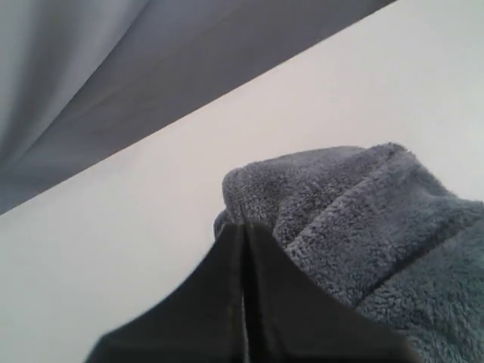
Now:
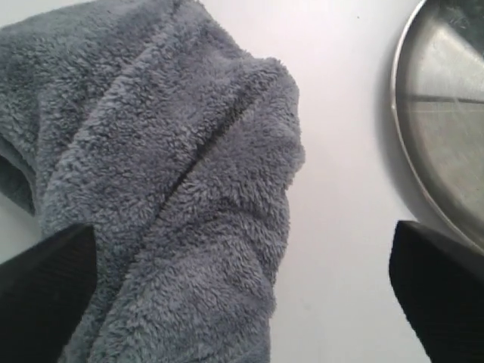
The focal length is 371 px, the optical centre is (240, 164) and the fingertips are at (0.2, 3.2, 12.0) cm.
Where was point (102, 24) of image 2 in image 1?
[333, 162]
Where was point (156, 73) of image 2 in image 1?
[369, 198]
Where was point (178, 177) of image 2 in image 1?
[376, 282]
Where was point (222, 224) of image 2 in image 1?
[413, 336]
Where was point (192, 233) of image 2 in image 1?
[382, 333]
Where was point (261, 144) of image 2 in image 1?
[461, 270]
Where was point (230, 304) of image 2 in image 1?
out of view
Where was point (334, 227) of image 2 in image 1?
out of view
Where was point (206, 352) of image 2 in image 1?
out of view
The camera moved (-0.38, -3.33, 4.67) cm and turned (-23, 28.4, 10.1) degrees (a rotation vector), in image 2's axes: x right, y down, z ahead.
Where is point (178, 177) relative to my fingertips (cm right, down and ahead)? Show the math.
Same point in image 1: (376, 282)
Lens distortion: small
Corrected for the turn = (376, 282) rotated by (23, -28.4, -10.1) degrees = (187, 117)
Parallax in y = 117 - 177 = -60 px
Pixels from centre = 117 - 164 = -47 px
Depth = (focal length × move down - pixels from centre × move ahead) / parallax = (371 × (-3.33) - (-47) × 4.67) / (-60) = (-1235.43 - (-219.49)) / (-60) = -1015.94 / (-60) = 16.9 cm
Right of the camera = (x - centre x) × depth / focal length = (178 - 240) × 16.9 / 371 = -2.8 cm
Down from the camera = (y - centre y) × depth / focal length = (177 - 164) × 16.9 / 371 = 0.6 cm
Offset = (right, down, depth) - fingertips = (-2.8, 0.6, 16.9) - (0.2, 3.2, 12.0) = (-3.0, -2.6, 4.9) cm
Between the fingers? no
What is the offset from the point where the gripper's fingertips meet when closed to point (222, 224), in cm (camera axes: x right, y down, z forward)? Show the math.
Same point in image 1: (413, 336)
Lens distortion: small
Corrected for the turn = (413, 336) rotated by (23, -28.4, -10.1) degrees = (222, 154)
Parallax in y = 154 - 224 = -70 px
Pixels from centre = 154 - 164 = -10 px
Depth = (focal length × move down - pixels from centre × move ahead) / parallax = (371 × (-3.33) - (-10) × 4.67) / (-70) = (-1235.43 - (-46.7)) / (-70) = -1188.73 / (-70) = 17.0 cm
Right of the camera = (x - centre x) × depth / focal length = (222 - 240) × 17.0 / 371 = -0.8 cm
Down from the camera = (y - centre y) × depth / focal length = (224 - 164) × 17.0 / 371 = 2.7 cm
Offset = (right, down, depth) - fingertips = (-0.8, 2.7, 17.0) - (0.2, 3.2, 12.0) = (-1.0, -0.5, 5.0) cm
Between the fingers? no
